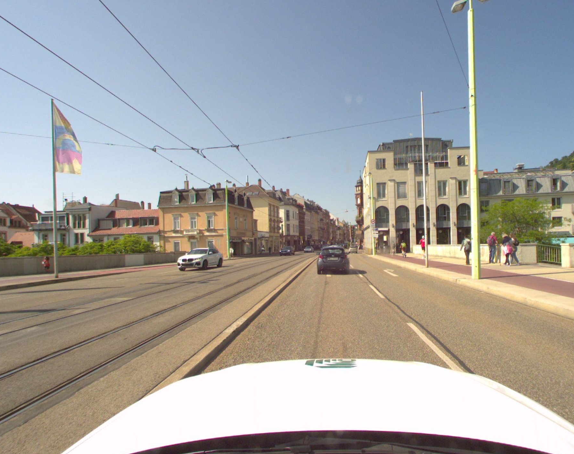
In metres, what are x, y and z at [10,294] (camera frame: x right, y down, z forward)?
(-11.01, 2.71, 14.03)

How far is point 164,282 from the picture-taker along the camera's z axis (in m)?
14.6

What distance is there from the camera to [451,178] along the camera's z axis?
41.3 m

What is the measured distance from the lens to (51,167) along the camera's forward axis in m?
19.4

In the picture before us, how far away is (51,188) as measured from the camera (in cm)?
1934

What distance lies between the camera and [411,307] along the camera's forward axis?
7.23 metres

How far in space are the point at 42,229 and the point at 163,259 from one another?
32.2m

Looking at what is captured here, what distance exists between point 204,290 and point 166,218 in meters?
43.4

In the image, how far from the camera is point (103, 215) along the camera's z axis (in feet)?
189

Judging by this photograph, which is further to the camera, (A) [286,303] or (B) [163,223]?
(B) [163,223]

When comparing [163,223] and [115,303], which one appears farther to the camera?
[163,223]

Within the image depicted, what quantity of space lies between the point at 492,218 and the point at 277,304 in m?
35.7

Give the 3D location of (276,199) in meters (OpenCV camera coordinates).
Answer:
(-2.04, -6.15, 72.91)

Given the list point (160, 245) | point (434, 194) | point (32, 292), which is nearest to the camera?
point (32, 292)

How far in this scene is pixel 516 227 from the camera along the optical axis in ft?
110

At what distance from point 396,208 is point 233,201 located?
2556cm

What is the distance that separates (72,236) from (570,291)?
63889 mm

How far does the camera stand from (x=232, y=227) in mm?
50539

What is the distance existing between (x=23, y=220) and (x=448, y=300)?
104m

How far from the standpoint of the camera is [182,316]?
691 cm

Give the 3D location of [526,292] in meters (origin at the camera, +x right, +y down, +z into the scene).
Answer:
(6.29, 1.70, 7.37)

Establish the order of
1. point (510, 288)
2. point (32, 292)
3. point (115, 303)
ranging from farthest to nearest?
1. point (32, 292)
2. point (115, 303)
3. point (510, 288)

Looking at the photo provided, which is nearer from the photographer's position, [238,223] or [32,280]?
[32,280]
